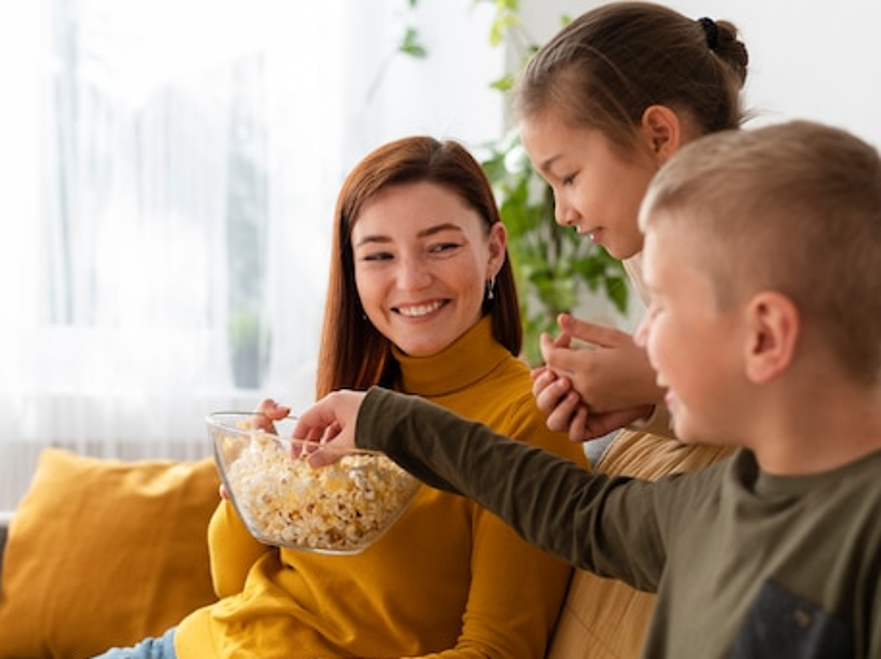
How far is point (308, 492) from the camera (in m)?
1.57
